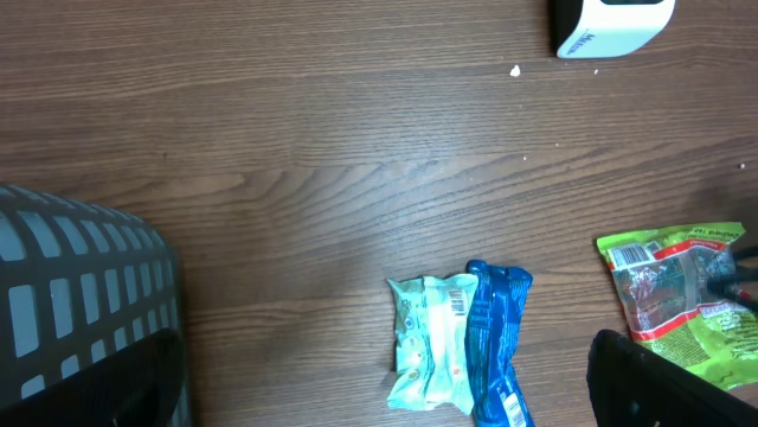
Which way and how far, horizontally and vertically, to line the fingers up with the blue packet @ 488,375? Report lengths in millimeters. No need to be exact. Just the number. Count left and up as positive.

[-98, -211]

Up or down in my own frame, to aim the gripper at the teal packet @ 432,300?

down

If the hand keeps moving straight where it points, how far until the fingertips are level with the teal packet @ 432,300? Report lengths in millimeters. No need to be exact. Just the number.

212

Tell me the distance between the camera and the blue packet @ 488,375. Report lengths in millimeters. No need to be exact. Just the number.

347

